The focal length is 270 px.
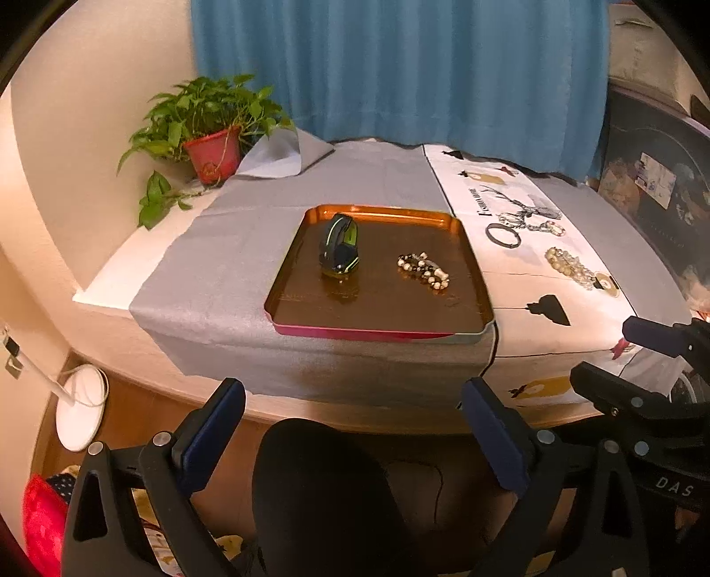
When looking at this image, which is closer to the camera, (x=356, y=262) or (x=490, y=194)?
(x=356, y=262)

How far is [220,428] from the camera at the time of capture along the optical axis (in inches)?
3.24

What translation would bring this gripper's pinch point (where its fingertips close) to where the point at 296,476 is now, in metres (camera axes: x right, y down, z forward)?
(-0.047, 0.110, 0.059)

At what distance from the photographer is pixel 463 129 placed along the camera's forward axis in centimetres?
63.0

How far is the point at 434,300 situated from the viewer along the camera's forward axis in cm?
31.2

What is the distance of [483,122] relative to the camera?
0.576 meters

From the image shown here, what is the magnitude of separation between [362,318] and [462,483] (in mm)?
618

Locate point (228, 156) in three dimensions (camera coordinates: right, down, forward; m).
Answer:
(-0.306, -0.356, 0.553)

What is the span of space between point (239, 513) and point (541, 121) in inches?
54.68

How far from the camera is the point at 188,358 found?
38.0cm

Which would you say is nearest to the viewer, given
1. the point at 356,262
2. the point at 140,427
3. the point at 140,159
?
the point at 356,262

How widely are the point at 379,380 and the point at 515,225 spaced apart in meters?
0.377

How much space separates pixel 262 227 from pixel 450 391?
39.4cm

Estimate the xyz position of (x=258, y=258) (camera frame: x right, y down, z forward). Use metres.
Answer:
(-0.138, -0.062, 0.376)

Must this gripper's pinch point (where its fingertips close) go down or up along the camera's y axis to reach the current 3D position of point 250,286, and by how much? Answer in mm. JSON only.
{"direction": "up", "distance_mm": 54}

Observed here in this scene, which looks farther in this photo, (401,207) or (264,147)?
(264,147)

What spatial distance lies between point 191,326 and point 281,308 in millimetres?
130

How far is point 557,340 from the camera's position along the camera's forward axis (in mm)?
265

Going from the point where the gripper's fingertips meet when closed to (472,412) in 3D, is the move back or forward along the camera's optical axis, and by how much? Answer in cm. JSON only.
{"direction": "back", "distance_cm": 3.3}

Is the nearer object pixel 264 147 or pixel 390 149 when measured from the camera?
pixel 264 147

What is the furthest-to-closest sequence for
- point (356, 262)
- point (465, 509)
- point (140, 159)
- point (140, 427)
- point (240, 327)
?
point (140, 427) > point (465, 509) > point (140, 159) > point (356, 262) > point (240, 327)

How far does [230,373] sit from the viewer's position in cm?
38.4

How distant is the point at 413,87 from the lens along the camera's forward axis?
1.841ft

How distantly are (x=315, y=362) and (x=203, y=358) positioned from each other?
19.1 cm

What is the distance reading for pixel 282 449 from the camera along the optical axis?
0.708 ft

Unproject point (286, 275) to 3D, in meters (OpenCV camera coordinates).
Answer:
(-0.087, -0.034, 0.348)

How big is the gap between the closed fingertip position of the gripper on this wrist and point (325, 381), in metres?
0.236
